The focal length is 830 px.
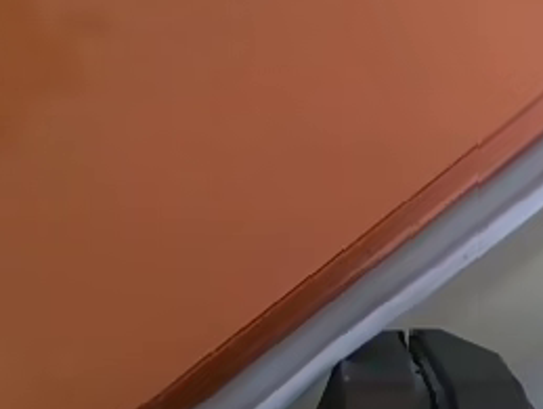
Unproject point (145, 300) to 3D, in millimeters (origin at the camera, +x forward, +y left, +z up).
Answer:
(84, 13, -10)

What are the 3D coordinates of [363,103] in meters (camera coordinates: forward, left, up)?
(0.090, -0.010, 0.011)

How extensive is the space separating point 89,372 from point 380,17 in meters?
0.05

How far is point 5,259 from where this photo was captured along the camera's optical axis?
0.273ft

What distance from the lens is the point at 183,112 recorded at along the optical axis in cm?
8.7

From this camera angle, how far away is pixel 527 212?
0.10 m

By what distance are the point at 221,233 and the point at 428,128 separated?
0.03m

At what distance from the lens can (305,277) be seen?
0.288 ft

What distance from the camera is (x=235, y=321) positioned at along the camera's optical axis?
3.35 inches

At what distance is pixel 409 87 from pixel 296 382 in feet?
0.11

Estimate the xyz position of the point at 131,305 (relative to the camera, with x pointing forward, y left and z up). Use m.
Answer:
(0.083, 0.014, -0.010)

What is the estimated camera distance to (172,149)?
86 mm

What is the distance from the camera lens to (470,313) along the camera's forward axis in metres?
0.11

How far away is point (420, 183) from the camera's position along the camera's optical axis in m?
0.09

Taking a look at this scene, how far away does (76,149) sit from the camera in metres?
0.09

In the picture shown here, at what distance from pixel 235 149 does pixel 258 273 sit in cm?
1.3
